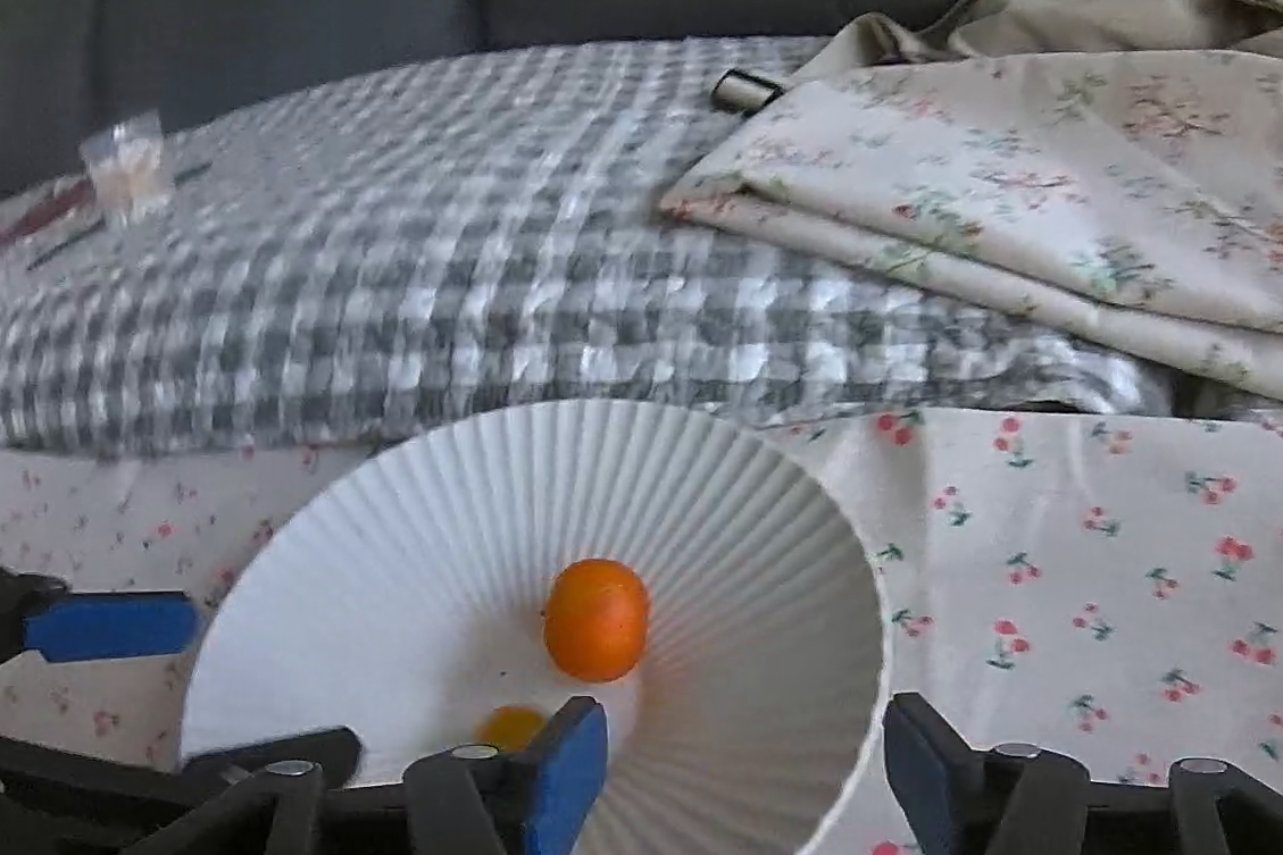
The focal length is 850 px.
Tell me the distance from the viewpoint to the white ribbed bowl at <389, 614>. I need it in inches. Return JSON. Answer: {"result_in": 10.5}
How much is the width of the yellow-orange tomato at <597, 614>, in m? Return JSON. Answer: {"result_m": 0.031}
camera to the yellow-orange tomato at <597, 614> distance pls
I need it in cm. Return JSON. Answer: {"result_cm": 24.4}
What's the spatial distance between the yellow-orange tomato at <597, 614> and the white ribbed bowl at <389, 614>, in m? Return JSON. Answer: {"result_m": 0.080}
